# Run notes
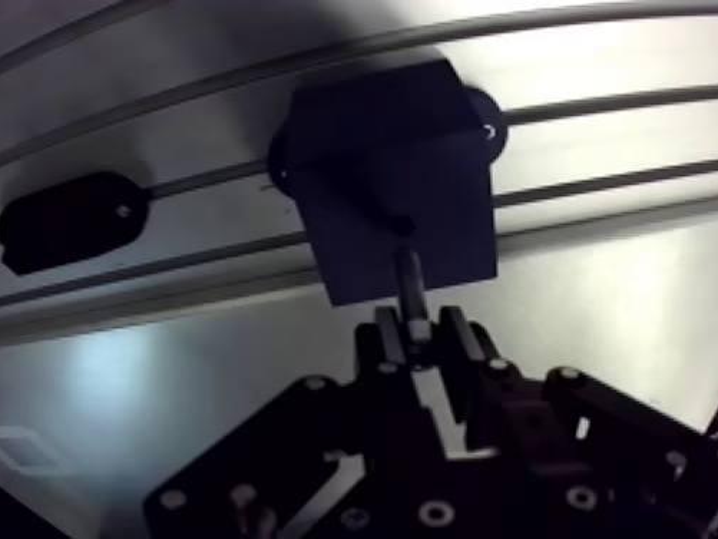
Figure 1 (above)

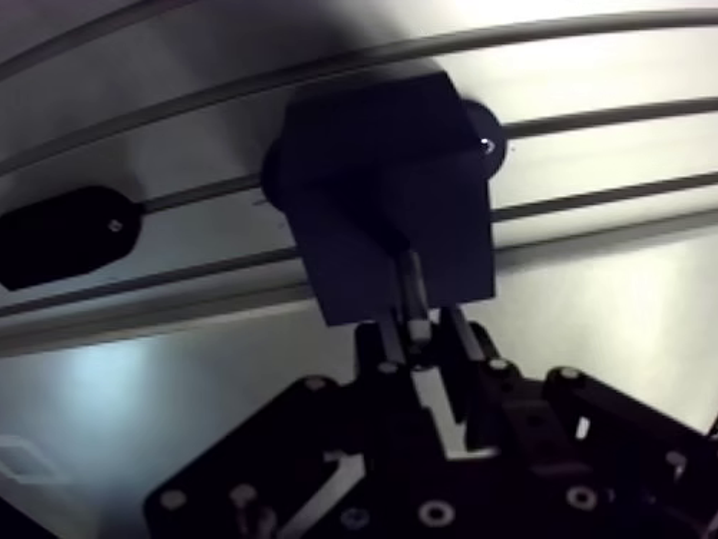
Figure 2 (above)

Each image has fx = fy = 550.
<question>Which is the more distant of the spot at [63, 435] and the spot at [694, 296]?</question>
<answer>spot at [63, 435]</answer>
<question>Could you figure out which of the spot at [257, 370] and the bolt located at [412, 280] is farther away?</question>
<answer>spot at [257, 370]</answer>
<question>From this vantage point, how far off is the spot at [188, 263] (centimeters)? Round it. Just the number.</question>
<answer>30</answer>
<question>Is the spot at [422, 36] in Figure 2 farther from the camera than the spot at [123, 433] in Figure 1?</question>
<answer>No.</answer>
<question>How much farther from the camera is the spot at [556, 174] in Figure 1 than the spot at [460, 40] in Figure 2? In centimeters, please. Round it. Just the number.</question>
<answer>5</answer>
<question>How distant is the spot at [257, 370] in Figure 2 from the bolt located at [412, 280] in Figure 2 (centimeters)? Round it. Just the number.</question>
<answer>20</answer>
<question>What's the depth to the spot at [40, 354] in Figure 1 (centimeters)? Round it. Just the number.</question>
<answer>35</answer>
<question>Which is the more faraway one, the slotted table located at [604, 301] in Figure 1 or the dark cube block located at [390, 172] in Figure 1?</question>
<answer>slotted table</answer>
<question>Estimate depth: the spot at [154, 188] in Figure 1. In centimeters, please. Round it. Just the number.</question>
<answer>29</answer>
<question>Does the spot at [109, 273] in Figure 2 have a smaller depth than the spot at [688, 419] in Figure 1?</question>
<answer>Yes.</answer>
